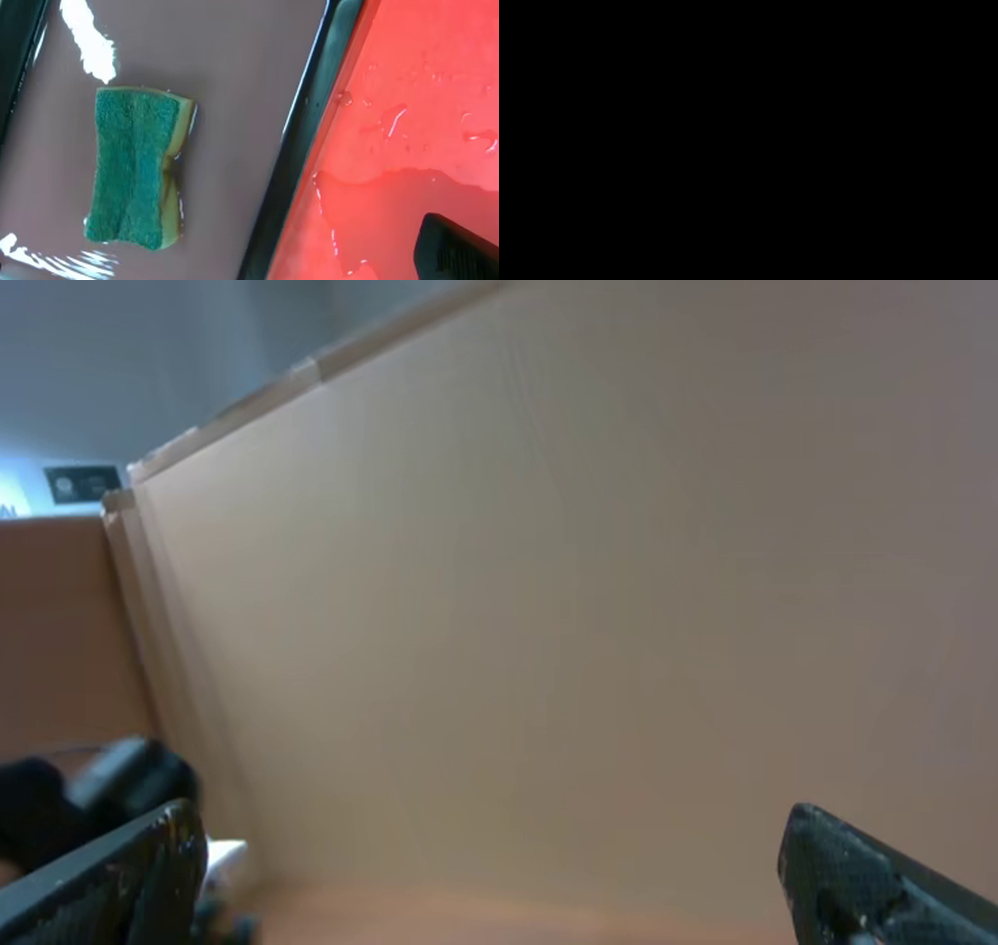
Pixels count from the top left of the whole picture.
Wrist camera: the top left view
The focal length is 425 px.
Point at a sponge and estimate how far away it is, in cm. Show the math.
Position in the image: (135, 166)
Edge pixels: (128, 241), (147, 88)
Apparent size = √((147 − 128)² + (241 − 88)²) = 154 px
Real size ≈ 8.9 cm
Depth = focal length × real size / apparent size = 425 × 8.9 / 154 = 24.6 cm
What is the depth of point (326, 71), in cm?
25.4
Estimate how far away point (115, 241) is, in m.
0.272
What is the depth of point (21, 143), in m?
0.274
